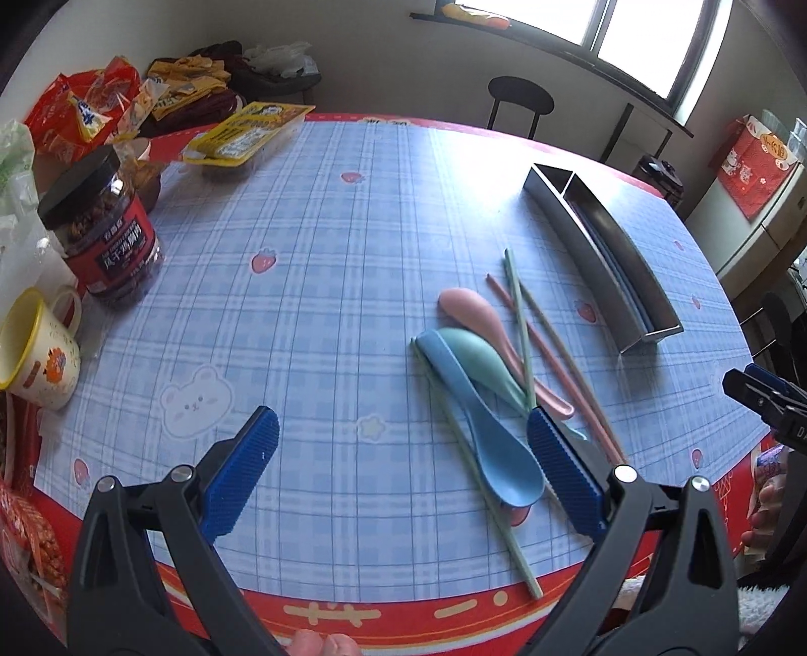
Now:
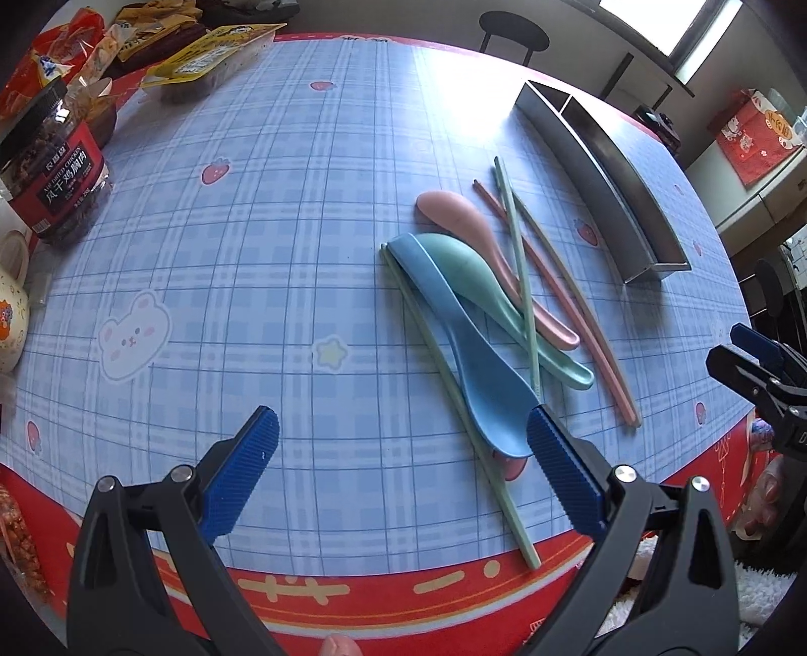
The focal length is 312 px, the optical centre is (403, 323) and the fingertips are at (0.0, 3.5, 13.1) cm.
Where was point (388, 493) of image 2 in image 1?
[416, 535]
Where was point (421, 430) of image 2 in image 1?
[443, 487]
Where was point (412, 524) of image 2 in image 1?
[434, 560]
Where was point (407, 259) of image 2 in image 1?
[432, 352]
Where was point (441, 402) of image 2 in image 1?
[459, 465]
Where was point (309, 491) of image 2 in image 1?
[353, 534]
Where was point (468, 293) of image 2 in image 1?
[481, 378]
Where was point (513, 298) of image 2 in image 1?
[518, 379]
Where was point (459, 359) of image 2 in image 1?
[473, 431]
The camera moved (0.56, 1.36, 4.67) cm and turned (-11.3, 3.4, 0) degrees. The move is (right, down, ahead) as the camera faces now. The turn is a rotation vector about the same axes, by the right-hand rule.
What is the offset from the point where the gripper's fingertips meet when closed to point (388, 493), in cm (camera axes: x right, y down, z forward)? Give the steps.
Match in image 1: (416, 535)
Lens distortion: too large to triangulate
Estimated depth ≈ 14.5 cm
Right of the camera ≈ -0.8 cm
Down from the camera ≈ 8.8 cm
Offset = (right, down, depth) - fingertips = (-0.8, 8.8, 14.5) - (0.0, 3.5, 13.1) = (-0.8, 5.3, 1.4) cm
Would the fingertips close on that exact spot? no
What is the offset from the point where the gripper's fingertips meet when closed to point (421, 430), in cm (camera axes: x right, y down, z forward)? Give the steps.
Match in image 1: (443, 487)
Lens distortion: too large to triangulate
Estimated depth ≈ 15.9 cm
Right of the camera ≈ 1.0 cm
Down from the camera ≈ 5.7 cm
Offset = (right, down, depth) - fingertips = (1.0, 5.7, 15.9) - (0.0, 3.5, 13.1) = (1.0, 2.2, 2.8) cm
Would the fingertips close on that exact spot? no
